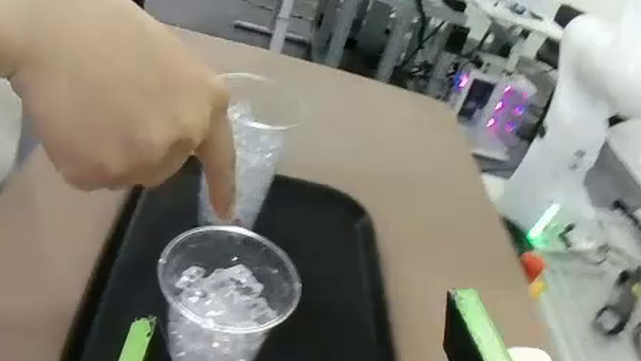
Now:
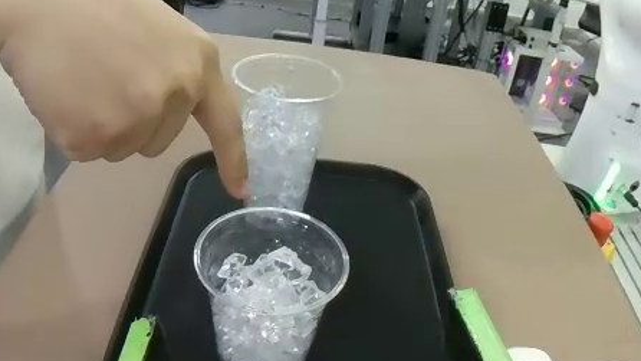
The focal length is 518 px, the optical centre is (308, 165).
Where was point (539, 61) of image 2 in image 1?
[492, 86]
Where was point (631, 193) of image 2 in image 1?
[566, 234]
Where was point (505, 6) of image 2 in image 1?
[466, 30]
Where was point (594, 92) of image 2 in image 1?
[542, 135]
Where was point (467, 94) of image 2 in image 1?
[420, 121]
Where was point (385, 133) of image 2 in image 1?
[338, 152]
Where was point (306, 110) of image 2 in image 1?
[271, 133]
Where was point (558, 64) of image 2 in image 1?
[510, 91]
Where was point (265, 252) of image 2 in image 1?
[221, 267]
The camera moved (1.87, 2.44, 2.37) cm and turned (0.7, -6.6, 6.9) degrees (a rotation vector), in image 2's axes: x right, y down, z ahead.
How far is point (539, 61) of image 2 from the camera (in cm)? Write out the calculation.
Match in image 1: (492, 86)
Lens distortion: too large to triangulate
Depth ≈ 261.3 cm
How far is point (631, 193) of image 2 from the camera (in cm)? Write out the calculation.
Match in image 1: (566, 234)
Lens distortion: too large to triangulate
Depth ≈ 75.6 cm
